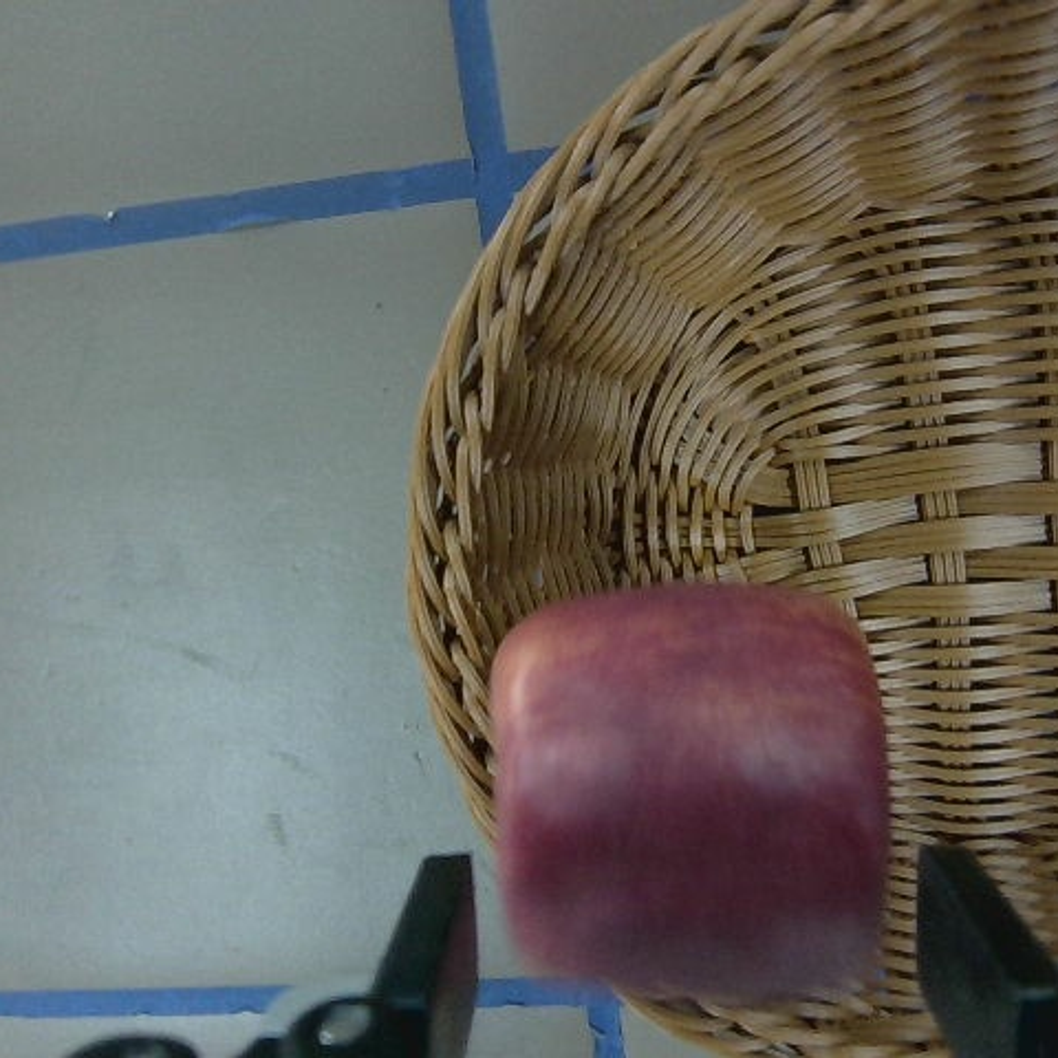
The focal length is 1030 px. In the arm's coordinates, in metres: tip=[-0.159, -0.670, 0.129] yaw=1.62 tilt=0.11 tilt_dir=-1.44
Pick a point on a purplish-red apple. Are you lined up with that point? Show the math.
Purplish-red apple: pixel (691, 785)
Spot straight below the gripper: (696, 854)
Gap right in the image ~ -0.001 m
Gap up in the image ~ 0.011 m
Image right, in the arm's axes = (cos(yaw), sin(yaw)) = (cos(1.62), sin(1.62)) = (-0.049, 0.999)
Image up, in the arm's axes = (-sin(yaw), cos(yaw)) = (-0.999, -0.049)
Move = gap right * image right + gap up * image up = -0.001 * (-0.049, 0.999) + 0.011 * (-0.999, -0.049) = (-0.011, -0.002) m
Target = tip + move = (-0.159, -0.670) + (-0.011, -0.002) = (-0.170, -0.672) m
Distance to move = sqrt((-0.011)**2 + (-0.002)**2) = 0.011 m
Lined up (within 0.02 m)? 0.011 < 0.02, so yes
